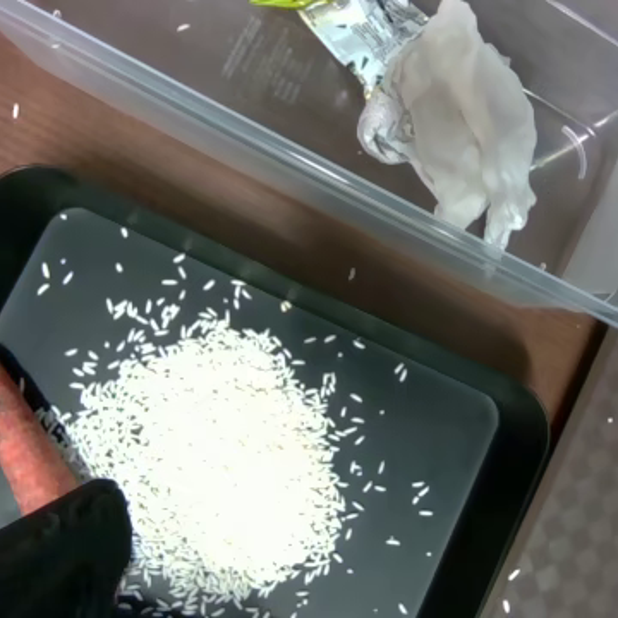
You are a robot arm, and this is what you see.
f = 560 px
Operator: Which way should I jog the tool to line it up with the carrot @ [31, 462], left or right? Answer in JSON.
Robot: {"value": "left"}
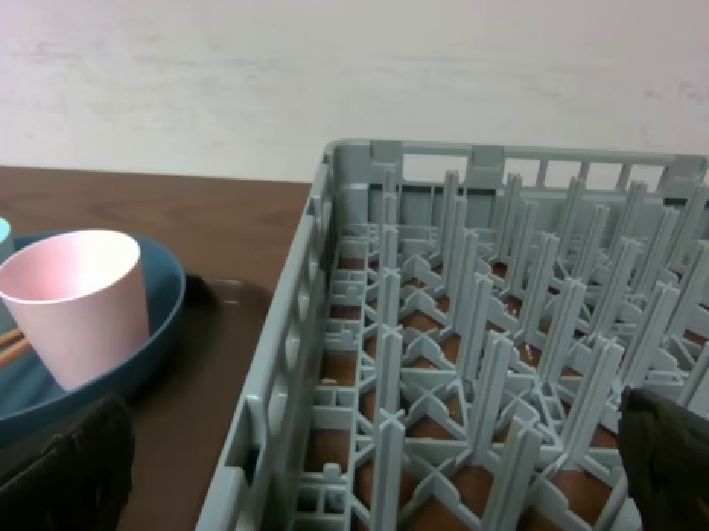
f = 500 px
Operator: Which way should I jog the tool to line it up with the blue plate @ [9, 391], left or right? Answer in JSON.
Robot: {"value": "left"}
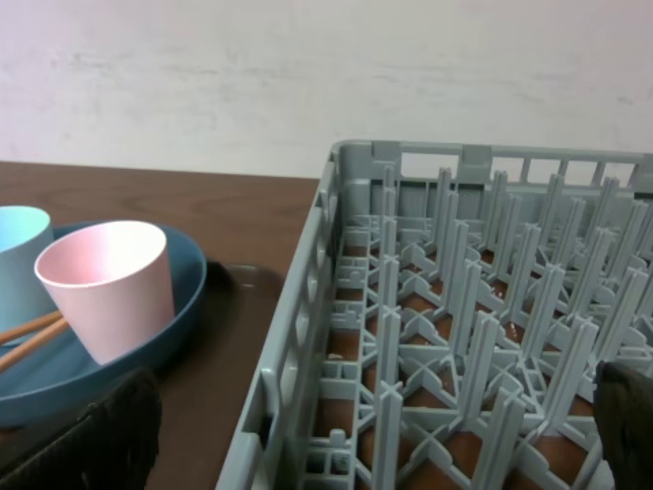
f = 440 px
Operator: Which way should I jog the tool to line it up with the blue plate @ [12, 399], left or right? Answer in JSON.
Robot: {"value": "left"}
